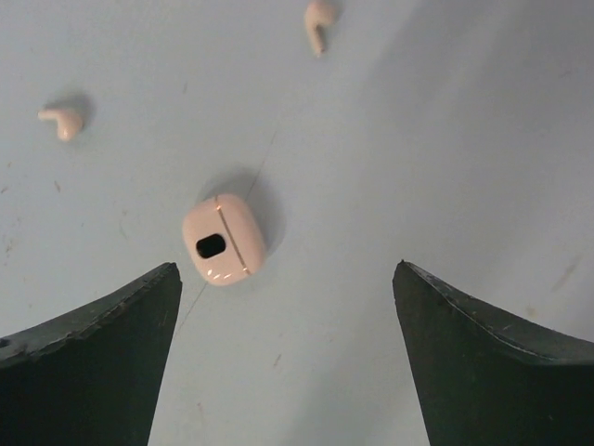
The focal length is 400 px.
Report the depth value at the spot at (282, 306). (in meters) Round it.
about 0.26 meters
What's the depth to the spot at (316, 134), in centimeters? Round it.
about 25 centimeters
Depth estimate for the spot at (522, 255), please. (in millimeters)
about 255 millimeters
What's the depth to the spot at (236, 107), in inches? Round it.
about 10 inches
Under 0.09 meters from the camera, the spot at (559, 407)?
yes
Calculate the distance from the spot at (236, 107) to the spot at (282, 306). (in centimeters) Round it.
about 13 centimeters
